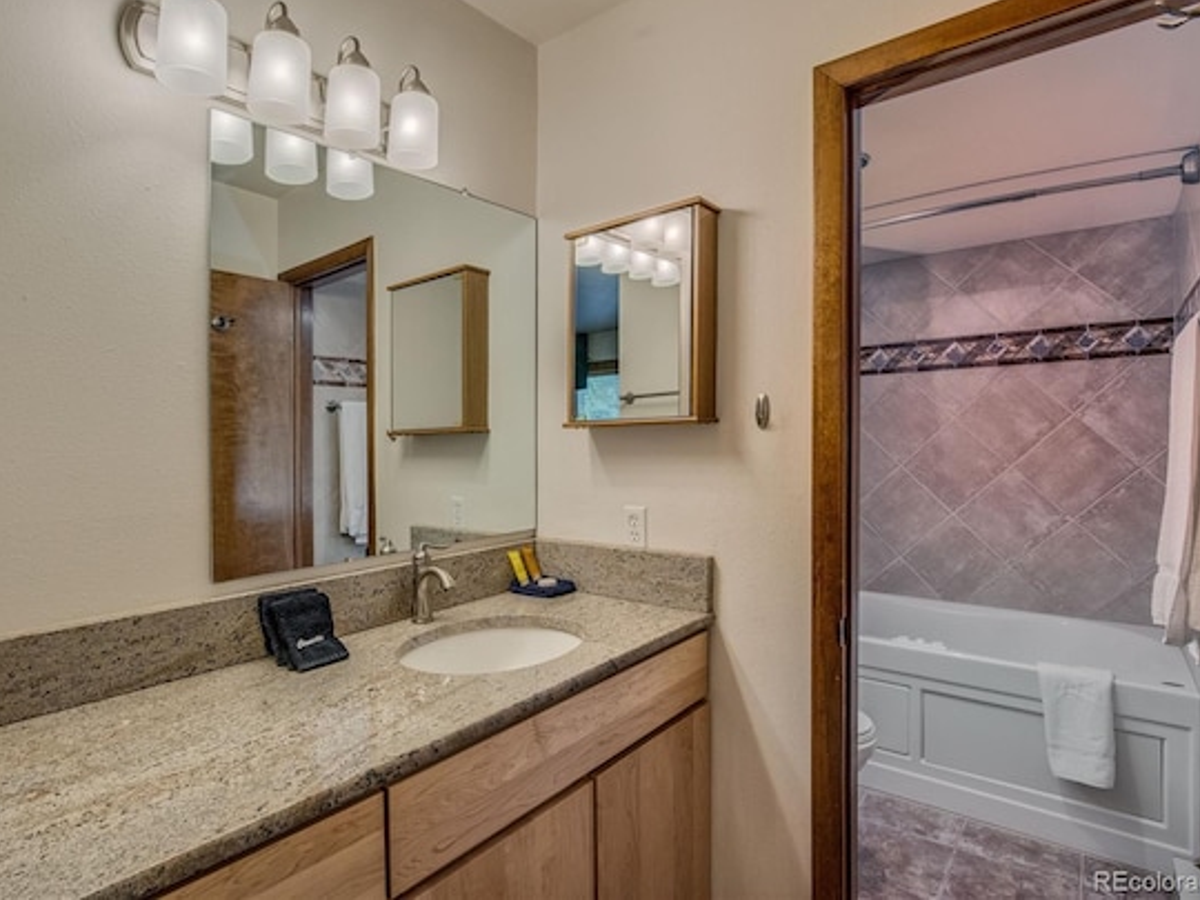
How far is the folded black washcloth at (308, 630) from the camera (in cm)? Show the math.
Endpoints: (292, 590), (312, 670)
Actual size ≈ 16.4 cm
Size in pixels = √((312 − 292)² + (670 − 590)²) = 82 px
Focal length ≈ 650 px
Distance = focal length × actual size / size in pixels = 650 × 16.4 / 82 = 130.0 cm
